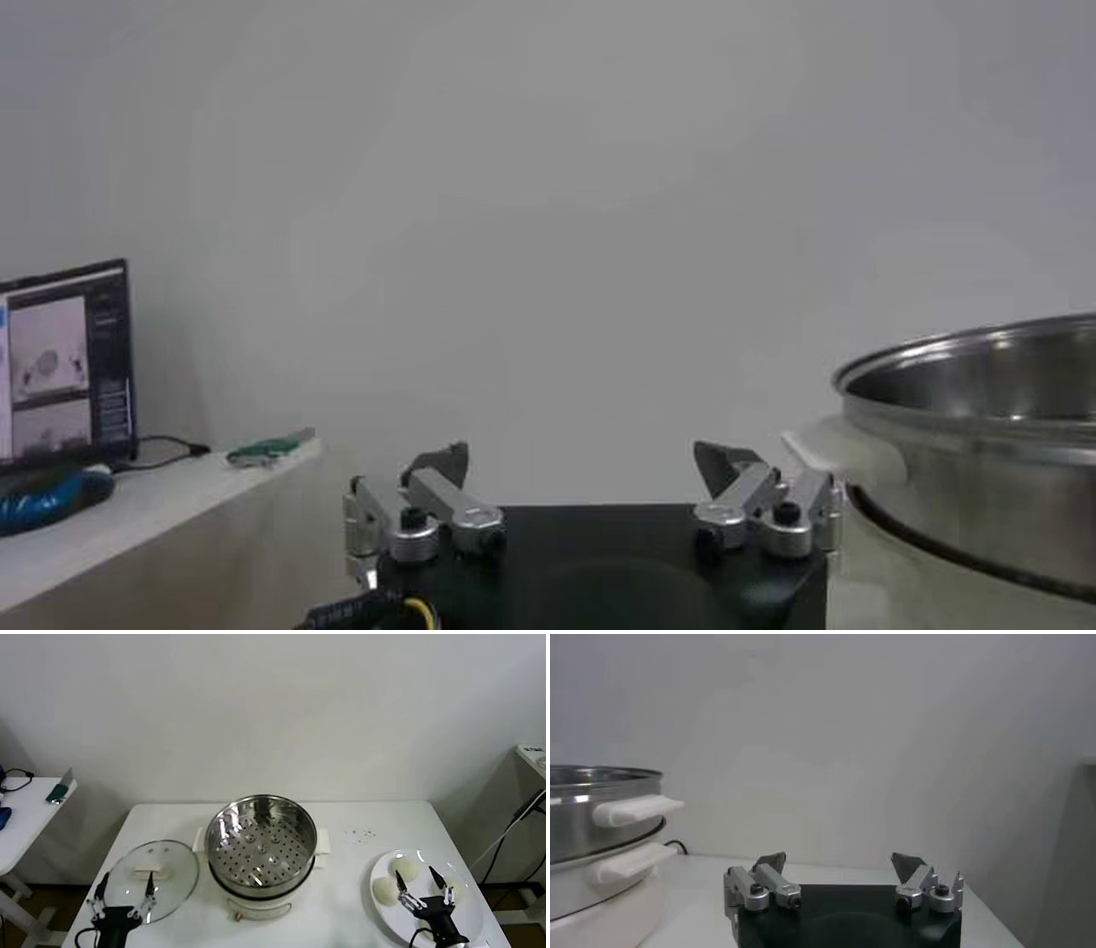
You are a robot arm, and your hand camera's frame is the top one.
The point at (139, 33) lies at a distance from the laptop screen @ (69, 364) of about forty-five centimetres.
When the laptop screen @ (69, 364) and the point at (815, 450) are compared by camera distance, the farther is the laptop screen @ (69, 364).
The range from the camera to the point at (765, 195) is sixty-four centimetres.
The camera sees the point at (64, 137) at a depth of seventy-eight centimetres.
